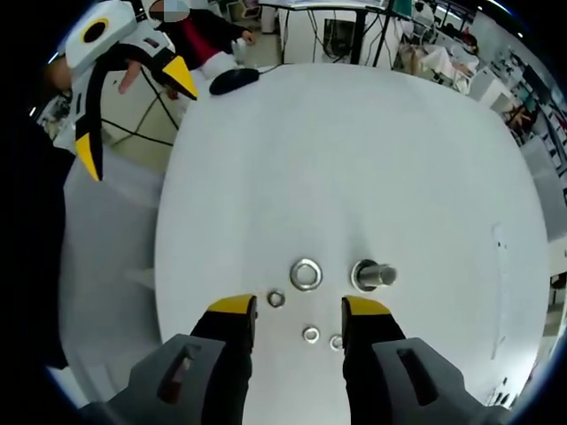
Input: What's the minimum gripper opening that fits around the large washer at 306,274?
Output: That'd be about 35 millimetres.
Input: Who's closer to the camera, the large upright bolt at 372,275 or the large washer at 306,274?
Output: the large upright bolt
